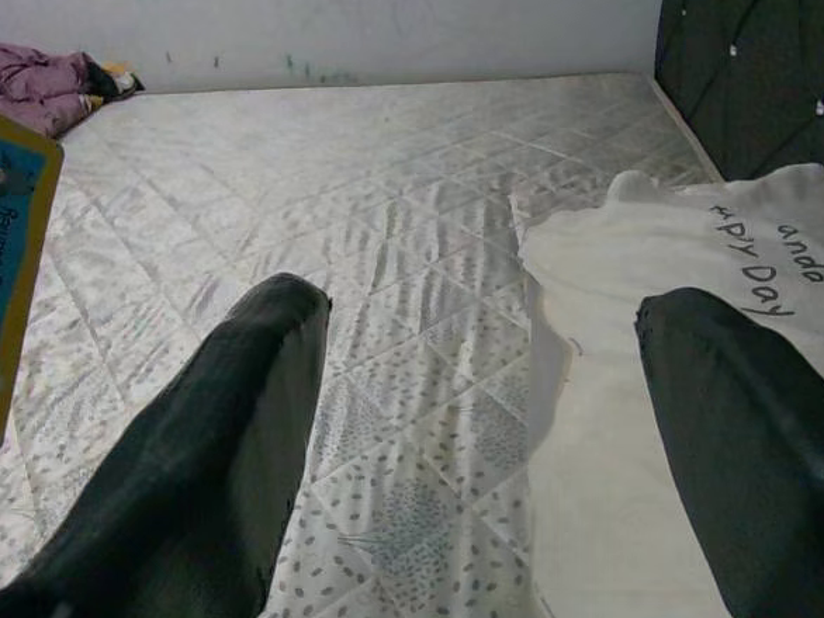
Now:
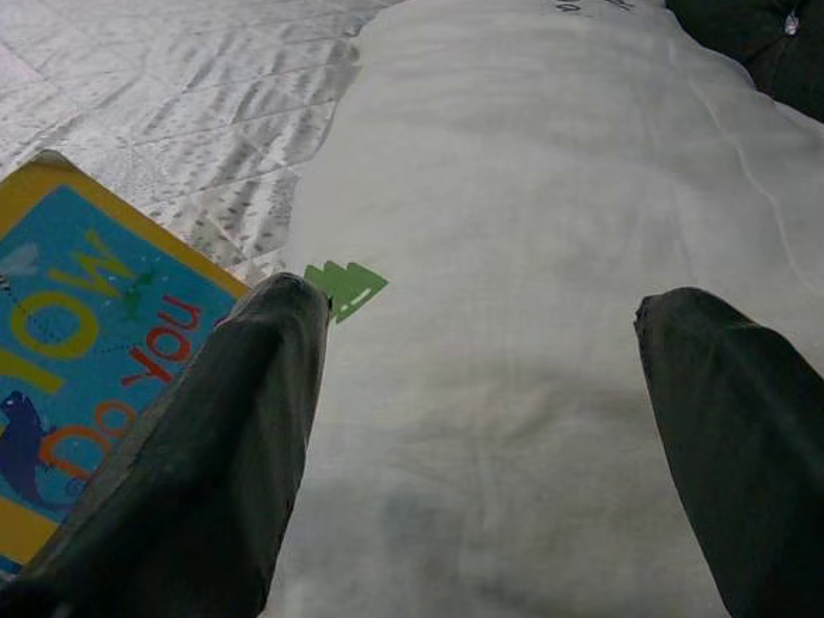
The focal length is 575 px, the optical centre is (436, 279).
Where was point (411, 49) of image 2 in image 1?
[615, 342]
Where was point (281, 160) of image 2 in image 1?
[472, 376]
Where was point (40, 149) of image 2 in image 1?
hidden
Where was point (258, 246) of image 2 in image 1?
[474, 489]
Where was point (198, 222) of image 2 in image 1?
[419, 465]
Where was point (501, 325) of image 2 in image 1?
out of view
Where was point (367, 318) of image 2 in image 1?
out of view
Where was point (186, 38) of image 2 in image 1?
[356, 219]
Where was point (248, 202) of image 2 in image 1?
[454, 434]
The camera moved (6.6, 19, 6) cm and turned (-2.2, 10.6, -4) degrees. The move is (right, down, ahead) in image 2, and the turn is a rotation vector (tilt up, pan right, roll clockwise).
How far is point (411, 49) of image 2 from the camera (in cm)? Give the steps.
Match in image 1: (615, 342)
Lens distortion: small
Corrected for the turn = (615, 342) rotated by (2.2, -10.6, 4) degrees = (499, 326)
Disparity in y = 326 - 49 = 277 px
Pixels from centre = 326 - 279 = 47 px
Depth = (focal length × move down - pixels from centre × move ahead) / disparity = (575 × 19 - 47 × 6) / 277 = (10925 - 282) / 277 = 10643 / 277 = 38.4 cm
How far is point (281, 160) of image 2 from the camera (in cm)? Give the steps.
Match in image 1: (472, 376)
Lens distortion: small
Corrected for the turn = (472, 376) rotated by (2.2, -10.6, 4) degrees = (359, 352)
Disparity in y = 352 - 160 = 192 px
Pixels from centre = 352 - 279 = 73 px
Depth = (focal length × move down - pixels from centre × move ahead) / disparity = (575 × 19 - 73 × 6) / 192 = (10925 - 438) / 192 = 10487 / 192 = 54.6 cm
